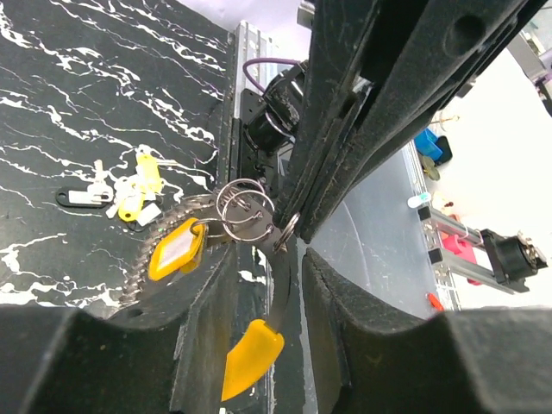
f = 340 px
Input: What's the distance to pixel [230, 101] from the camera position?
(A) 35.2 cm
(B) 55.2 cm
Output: (B) 55.2 cm
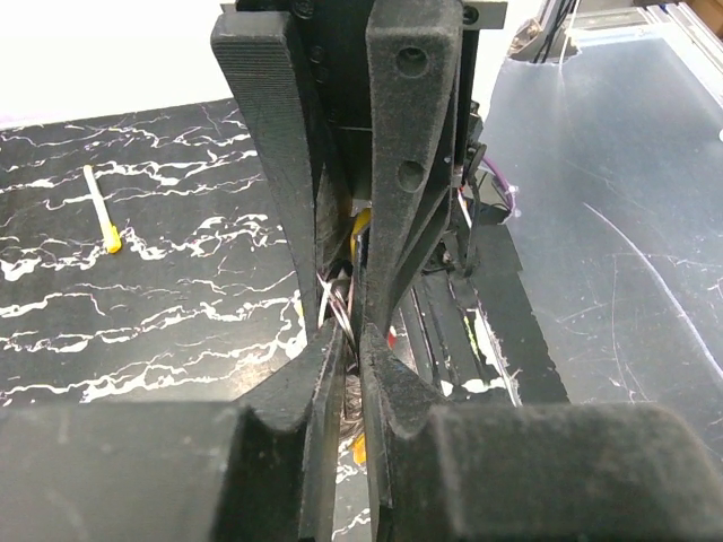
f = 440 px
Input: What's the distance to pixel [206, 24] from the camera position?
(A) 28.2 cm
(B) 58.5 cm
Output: (B) 58.5 cm
